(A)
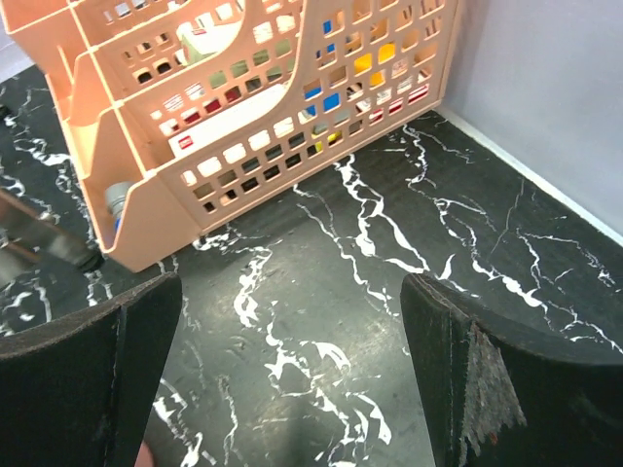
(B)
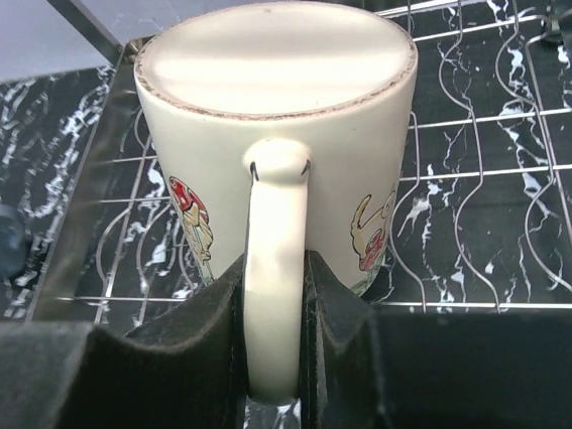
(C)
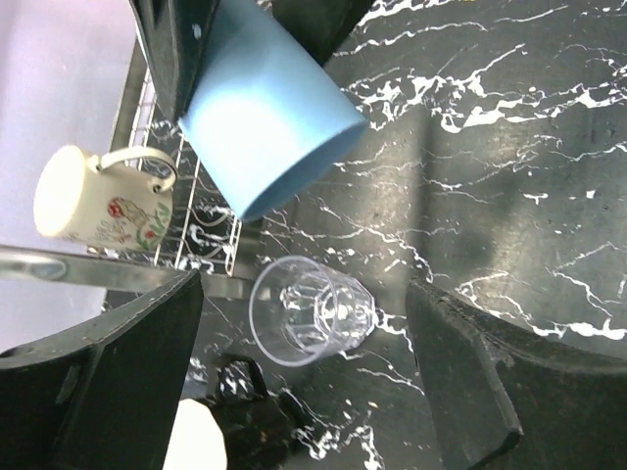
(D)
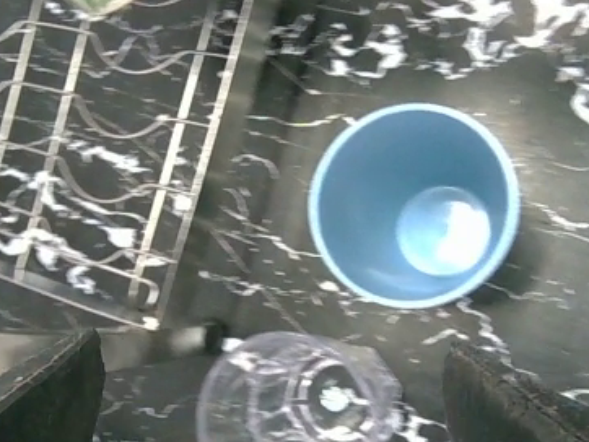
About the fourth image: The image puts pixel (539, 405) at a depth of 9.8 centimetres.
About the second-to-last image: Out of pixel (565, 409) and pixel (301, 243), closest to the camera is pixel (565, 409).
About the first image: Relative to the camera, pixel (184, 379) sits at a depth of 27.8 centimetres.
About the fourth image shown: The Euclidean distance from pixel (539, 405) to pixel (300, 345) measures 26.7 centimetres.
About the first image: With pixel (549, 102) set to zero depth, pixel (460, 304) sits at -19.2 centimetres.
